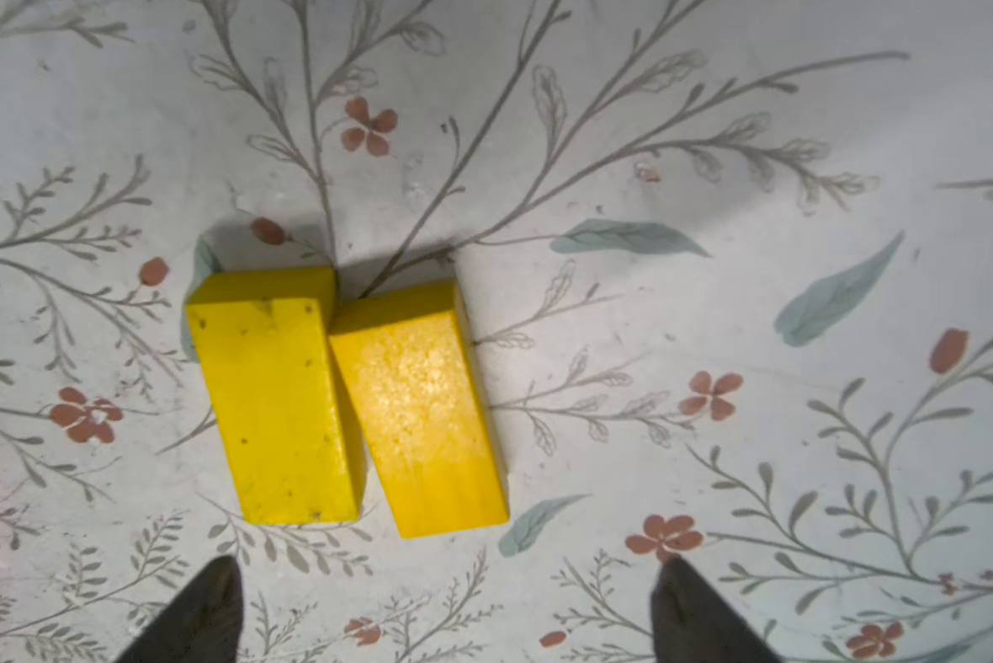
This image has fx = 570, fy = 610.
Question: If I wanted my jaws lined up with the yellow block at (402, 344), how far would I slide sideways?
Answer: left by 1.2 cm

Question: How far in the gripper's pointing direction does the yellow block at (402, 344) lie beyond the fingertips?
Answer: around 4.2 cm

